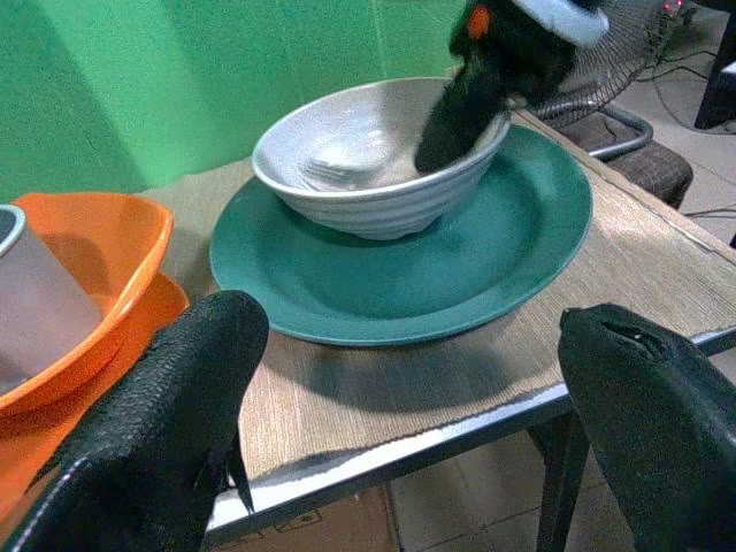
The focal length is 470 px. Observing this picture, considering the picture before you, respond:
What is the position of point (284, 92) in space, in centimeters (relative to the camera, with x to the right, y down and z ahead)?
(-7.7, -16.0, 40.8)

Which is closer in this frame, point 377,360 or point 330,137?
point 377,360

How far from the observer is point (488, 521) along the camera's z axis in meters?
0.774

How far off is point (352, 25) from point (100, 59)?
0.656 ft

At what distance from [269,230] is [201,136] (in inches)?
6.82

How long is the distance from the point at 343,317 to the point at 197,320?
16.6 cm

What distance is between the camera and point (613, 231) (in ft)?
0.869

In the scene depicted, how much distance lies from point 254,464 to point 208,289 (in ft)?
0.419

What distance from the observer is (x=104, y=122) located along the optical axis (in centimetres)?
38.7

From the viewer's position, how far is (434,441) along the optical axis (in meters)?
0.197

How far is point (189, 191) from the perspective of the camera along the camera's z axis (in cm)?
41.3

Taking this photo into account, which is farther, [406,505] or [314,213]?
[406,505]

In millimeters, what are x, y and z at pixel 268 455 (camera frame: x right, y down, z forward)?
(-46, 80, 207)

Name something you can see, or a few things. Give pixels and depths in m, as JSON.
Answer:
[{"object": "plate", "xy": [461, 265], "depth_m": 0.260}]

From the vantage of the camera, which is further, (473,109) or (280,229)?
(280,229)

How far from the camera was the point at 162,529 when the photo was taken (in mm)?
61

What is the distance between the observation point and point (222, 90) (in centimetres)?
39.5

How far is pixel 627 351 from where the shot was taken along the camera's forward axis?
3.04 inches
